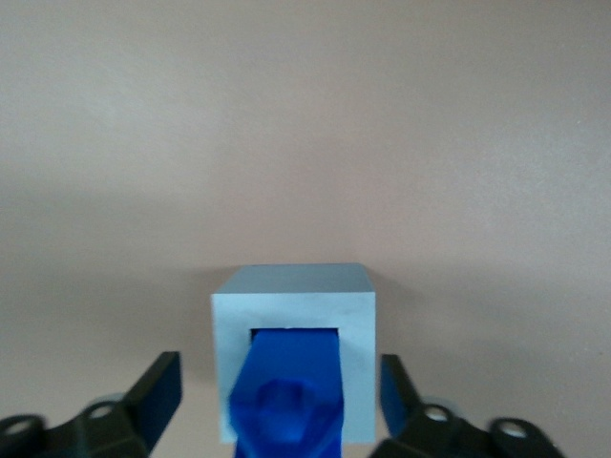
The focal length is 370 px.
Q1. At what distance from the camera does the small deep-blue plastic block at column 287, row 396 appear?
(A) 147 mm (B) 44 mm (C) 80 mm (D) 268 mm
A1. A

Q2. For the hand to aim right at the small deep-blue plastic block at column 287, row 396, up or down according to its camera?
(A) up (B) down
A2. B

